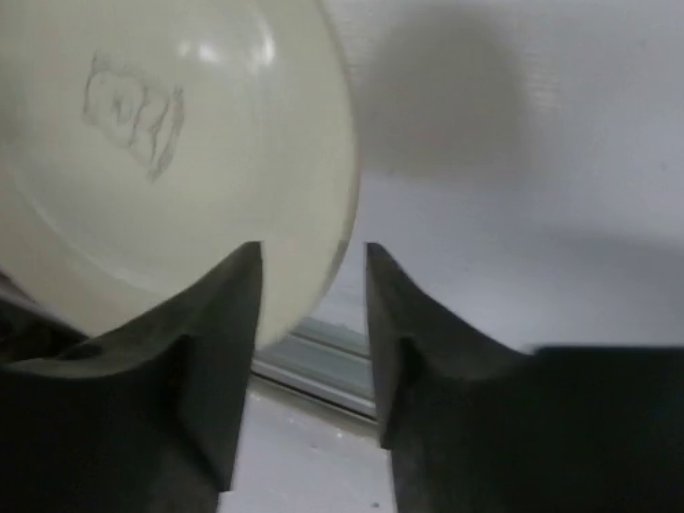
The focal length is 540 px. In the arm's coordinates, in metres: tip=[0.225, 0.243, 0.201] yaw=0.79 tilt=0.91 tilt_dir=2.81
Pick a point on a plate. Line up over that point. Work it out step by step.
Plate: at (122, 27)
Spot straight below the gripper: (345, 244)
Gap right in the image: about -0.082 m
Gap up in the image: about 0.072 m
Image right, in the arm's axes = (cos(yaw), sin(yaw)) = (cos(0.79), sin(0.79)) = (0.704, 0.710)
Image up, in the arm's axes = (-sin(yaw), cos(yaw)) = (-0.710, 0.704)
Move = gap right * image right + gap up * image up = -0.082 * (0.704, 0.710) + 0.072 * (-0.710, 0.704) = (-0.109, -0.008) m
Target = tip + move = (0.225, 0.243) + (-0.109, -0.008) = (0.116, 0.235) m
Length of the move = sqrt((-0.109)^2 + (-0.008)^2) = 0.109 m
Lined up to begin with (within 0.02 m)? 0.109 >= 0.02, so no
